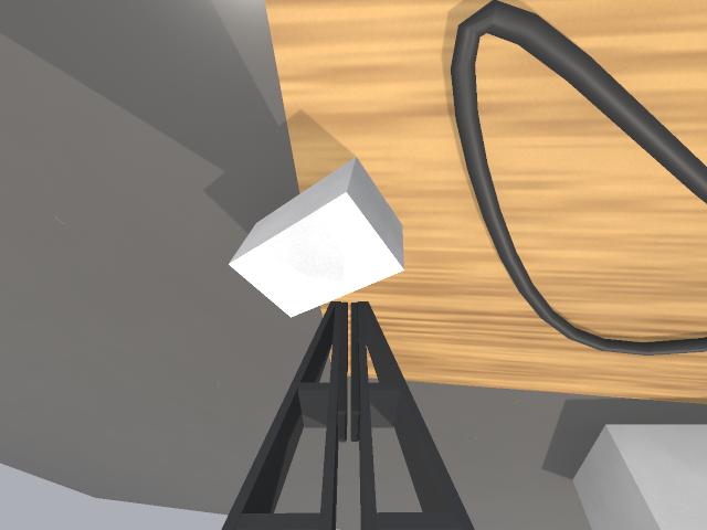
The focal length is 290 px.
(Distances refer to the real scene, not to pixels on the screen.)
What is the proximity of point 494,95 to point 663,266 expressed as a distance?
9.8cm

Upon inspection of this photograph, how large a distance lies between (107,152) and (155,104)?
0.102ft

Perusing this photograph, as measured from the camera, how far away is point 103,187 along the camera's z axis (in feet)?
0.376

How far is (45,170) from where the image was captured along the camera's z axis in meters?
0.113

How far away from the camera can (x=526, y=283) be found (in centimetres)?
11.5

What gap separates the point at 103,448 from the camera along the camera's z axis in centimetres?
38.6

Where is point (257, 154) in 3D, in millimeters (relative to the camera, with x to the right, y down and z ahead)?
(-33, -38, 99)

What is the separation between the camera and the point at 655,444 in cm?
18.1

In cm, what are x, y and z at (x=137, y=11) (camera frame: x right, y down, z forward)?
(-5.8, -6.8, 7.7)

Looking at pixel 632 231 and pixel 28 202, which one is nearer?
pixel 632 231

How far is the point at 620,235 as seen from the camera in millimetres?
104

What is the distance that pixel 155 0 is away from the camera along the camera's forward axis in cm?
7.5

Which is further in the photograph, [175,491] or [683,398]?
[175,491]

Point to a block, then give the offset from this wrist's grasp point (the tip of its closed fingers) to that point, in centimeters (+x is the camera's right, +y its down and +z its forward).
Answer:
[324, 243], offset (-0.8, -2.2, 0.0)

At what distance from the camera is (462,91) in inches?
2.98

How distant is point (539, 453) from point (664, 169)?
24.7cm

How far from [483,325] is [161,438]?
1.241ft

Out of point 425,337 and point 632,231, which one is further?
point 425,337
